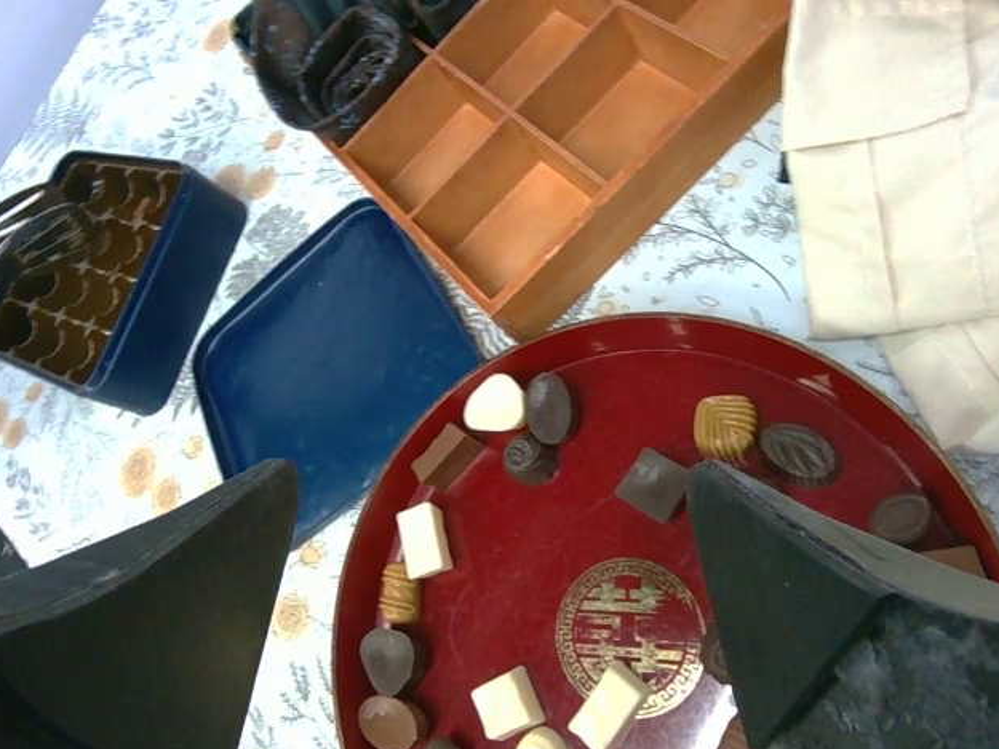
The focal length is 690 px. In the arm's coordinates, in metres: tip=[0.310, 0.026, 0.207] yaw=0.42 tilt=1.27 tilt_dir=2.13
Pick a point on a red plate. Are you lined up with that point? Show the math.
Red plate: at (571, 591)
Spot straight below the gripper: (681, 568)
Gap right in the picture ~ -0.054 m
Gap up in the picture ~ -0.008 m
Picture right, in the arm's axes = (cos(yaw), sin(yaw)) = (cos(0.42), sin(0.42)) = (0.913, 0.408)
Picture up, in the arm's axes = (-sin(yaw), cos(yaw)) = (-0.408, 0.913)
Move = gap right * picture right + gap up * picture up = -0.054 * (0.913, 0.408) + (-0.008) * (-0.408, 0.913) = (-0.046, -0.029) m
Goal = tip + move = (0.310, 0.026) + (-0.046, -0.029) = (0.264, -0.003) m
Distance to move = sqrt((-0.046)**2 + (-0.029)**2) = 0.054 m
Lined up (within 0.02 m)? 0.054 >= 0.02, so no
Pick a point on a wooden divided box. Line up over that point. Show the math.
Wooden divided box: at (576, 104)
Spot straight below the gripper: (681, 568)
Gap right in the picture ~ -0.031 m
Gap up in the picture ~ 0.268 m
Picture right, in the arm's axes = (cos(yaw), sin(yaw)) = (cos(0.42), sin(0.42)) = (0.913, 0.408)
Picture up, in the arm's axes = (-sin(yaw), cos(yaw)) = (-0.408, 0.913)
Move = gap right * picture right + gap up * picture up = -0.031 * (0.913, 0.408) + 0.268 * (-0.408, 0.913) = (-0.138, 0.232) m
Goal = tip + move = (0.310, 0.026) + (-0.138, 0.232) = (0.172, 0.258) m
Distance to move = sqrt((-0.138)**2 + 0.232**2) = 0.270 m
Already lined up (within 0.02 m)? 0.270 >= 0.02, so no
